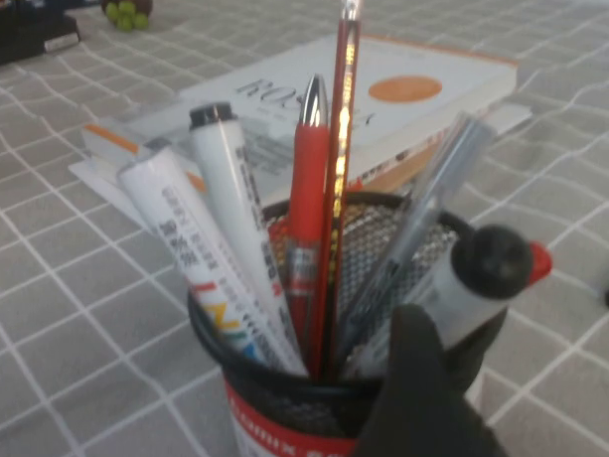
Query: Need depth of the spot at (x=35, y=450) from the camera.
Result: ~24.6 centimeters
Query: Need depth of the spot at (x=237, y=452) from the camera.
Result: ~23.6 centimeters
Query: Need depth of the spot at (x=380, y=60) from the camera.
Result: ~47.8 centimeters
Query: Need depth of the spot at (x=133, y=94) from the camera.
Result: ~57.6 centimeters
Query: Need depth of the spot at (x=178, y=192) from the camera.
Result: ~14.7 centimeters
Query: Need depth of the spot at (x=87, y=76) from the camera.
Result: ~63.2 centimeters
